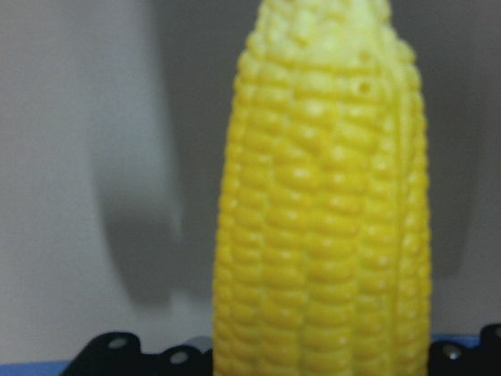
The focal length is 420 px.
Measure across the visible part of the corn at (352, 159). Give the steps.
Actual size ≈ 4.7 cm
Edge pixels: (226, 159), (426, 159)
Size in the image = 426 − 226 = 200 px
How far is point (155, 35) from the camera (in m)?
0.14
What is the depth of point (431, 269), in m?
0.16
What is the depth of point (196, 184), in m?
0.15
